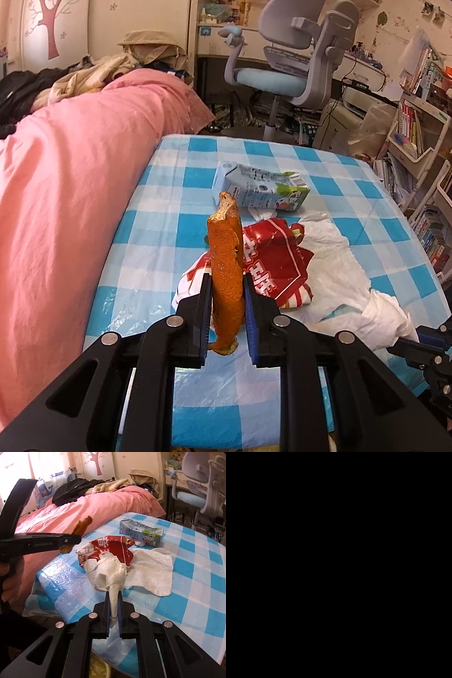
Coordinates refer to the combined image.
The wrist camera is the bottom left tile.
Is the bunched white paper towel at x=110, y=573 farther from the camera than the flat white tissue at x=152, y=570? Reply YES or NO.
NO

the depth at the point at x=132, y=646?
roughly 12.4 centimeters

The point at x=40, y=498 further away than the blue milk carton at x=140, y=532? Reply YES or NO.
YES

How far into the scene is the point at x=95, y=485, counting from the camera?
roughly 86.0 centimeters

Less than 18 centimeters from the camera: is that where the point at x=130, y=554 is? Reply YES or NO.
NO

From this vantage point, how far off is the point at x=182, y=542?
roughly 29.2 centimeters

